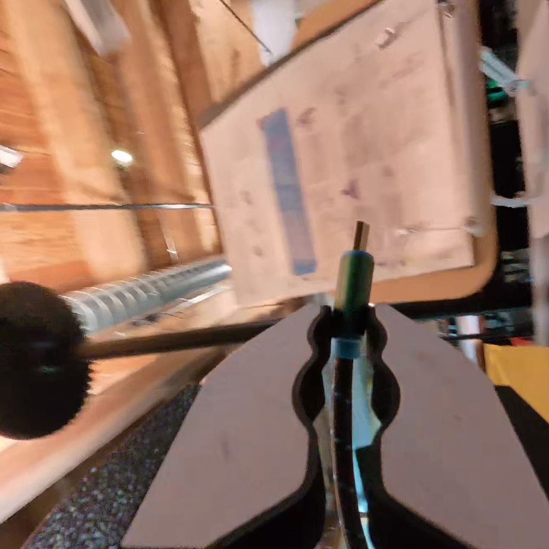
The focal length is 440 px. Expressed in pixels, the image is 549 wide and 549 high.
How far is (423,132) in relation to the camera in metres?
0.47

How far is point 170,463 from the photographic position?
7.5 centimetres

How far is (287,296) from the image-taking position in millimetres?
661

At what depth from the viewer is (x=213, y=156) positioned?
2.518ft

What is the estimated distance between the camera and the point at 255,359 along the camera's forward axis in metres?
0.10

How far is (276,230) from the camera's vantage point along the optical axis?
2.170 feet

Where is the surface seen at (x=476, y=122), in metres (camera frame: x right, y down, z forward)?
(0.199, -0.142, 0.426)

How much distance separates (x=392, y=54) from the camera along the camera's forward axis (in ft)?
1.62

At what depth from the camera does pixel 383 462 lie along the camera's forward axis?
2.73 inches

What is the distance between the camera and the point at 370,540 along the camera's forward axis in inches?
2.74
